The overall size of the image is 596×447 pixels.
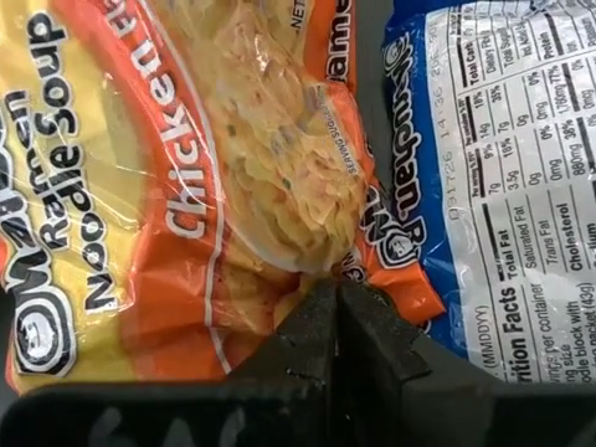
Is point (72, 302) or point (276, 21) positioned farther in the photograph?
point (276, 21)

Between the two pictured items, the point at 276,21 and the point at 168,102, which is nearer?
the point at 168,102

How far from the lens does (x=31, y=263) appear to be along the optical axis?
0.083 metres

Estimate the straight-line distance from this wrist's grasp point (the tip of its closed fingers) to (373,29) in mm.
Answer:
108

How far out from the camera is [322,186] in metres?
0.098

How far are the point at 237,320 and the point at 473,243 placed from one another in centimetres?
5.8

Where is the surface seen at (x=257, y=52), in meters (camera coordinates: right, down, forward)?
(-0.010, -0.042, 0.100)

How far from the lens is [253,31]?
0.101 metres

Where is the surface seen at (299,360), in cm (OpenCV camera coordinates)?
(0.0, 2.2, 6.3)

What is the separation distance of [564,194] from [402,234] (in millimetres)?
37

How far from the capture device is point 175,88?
0.275 feet

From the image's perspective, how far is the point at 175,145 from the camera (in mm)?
84

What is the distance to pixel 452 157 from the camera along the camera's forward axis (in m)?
0.103

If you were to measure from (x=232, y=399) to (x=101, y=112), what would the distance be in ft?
0.233

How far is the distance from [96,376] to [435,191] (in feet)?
0.293

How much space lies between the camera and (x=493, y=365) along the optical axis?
8.6cm

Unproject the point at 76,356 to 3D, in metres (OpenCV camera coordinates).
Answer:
(-0.045, 0.027, 0.081)

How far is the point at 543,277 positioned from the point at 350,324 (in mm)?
44

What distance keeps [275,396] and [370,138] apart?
4.42 inches

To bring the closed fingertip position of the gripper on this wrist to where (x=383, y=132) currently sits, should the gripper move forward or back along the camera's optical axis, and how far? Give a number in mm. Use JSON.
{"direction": "forward", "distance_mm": 25}

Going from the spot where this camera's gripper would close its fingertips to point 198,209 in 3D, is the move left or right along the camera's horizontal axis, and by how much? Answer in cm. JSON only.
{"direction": "left", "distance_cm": 3.1}

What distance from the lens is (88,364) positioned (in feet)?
0.268

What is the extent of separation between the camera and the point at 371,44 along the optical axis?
0.153 m

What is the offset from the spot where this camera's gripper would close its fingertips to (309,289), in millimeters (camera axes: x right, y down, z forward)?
(-8, -4, -12)
